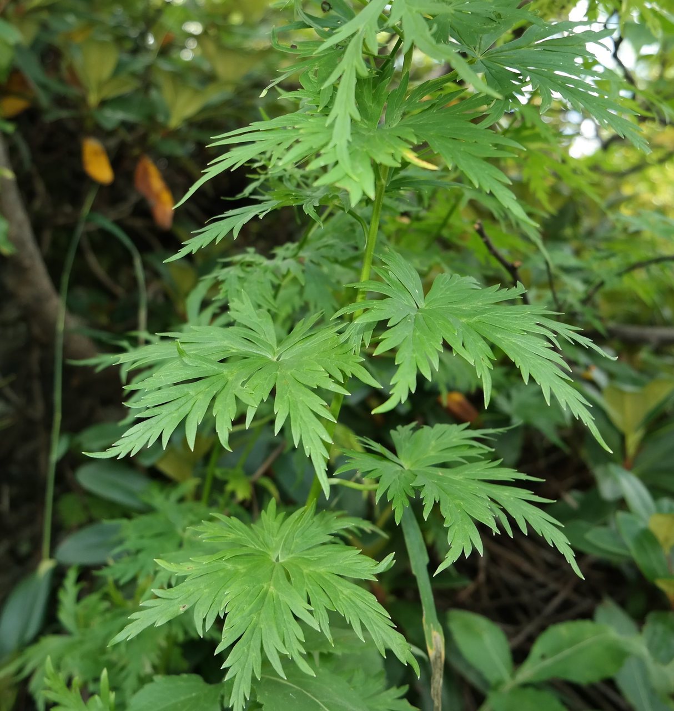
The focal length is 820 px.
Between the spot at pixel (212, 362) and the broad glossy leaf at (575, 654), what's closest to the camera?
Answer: spot at pixel (212, 362)
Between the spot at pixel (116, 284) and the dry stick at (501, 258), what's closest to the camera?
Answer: dry stick at (501, 258)
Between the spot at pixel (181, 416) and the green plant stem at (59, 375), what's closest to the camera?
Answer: spot at pixel (181, 416)
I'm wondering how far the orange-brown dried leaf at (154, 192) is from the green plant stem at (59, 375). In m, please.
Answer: 0.148
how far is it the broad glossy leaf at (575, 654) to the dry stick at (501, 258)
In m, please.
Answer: 0.223
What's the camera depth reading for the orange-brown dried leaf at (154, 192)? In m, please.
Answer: 0.578
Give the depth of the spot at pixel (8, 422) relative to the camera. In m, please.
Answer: 0.619
